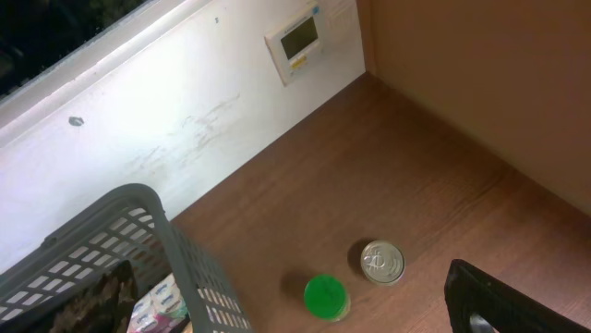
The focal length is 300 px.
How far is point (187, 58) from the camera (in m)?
0.504
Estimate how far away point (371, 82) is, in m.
0.777
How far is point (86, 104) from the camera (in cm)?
46.0
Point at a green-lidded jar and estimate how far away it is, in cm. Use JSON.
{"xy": [327, 300], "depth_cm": 47.1}
